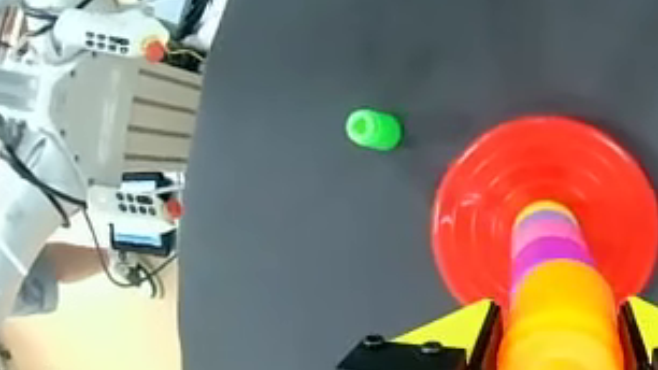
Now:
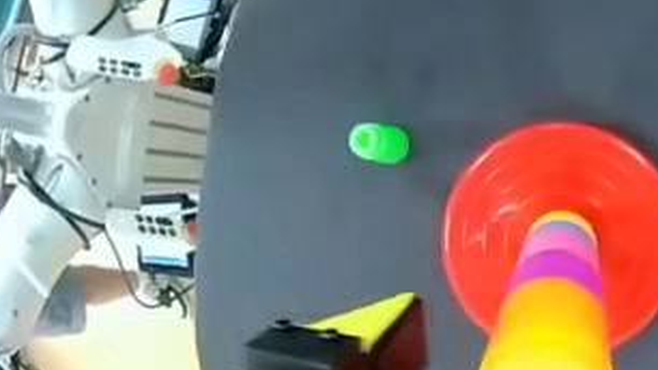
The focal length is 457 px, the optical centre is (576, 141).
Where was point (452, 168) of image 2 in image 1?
[443, 157]
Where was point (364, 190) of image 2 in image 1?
[354, 175]
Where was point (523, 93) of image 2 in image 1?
[513, 87]
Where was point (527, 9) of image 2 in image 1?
[521, 7]
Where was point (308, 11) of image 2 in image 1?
out of view
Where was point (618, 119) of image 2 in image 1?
[602, 116]
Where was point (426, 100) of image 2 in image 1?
[419, 89]
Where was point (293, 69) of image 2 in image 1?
[287, 53]
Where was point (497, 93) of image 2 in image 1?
[488, 86]
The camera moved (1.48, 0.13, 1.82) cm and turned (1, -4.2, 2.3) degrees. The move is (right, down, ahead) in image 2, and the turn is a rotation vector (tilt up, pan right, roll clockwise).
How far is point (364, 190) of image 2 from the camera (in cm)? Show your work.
Match in image 1: (354, 175)
Lens distortion: too large to triangulate
Estimated depth: about 33.3 cm
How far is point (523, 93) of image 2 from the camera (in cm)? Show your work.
Match in image 1: (513, 87)
Lens distortion: small
Corrected for the turn = (513, 87) rotated by (-1, 4.2, -2.3) degrees = (545, 97)
Shift in x = 545 - 523 = 22 px
Pixels from centre = 545 - 576 = -31 px
Depth = (focal length * move right - pixels from centre * move ahead) / shift = (457 * 1.48 - (-31) * 1.82) / 22 = (676.36 - (-56.42)) / 22 = 732.78 / 22 = 33.3 cm
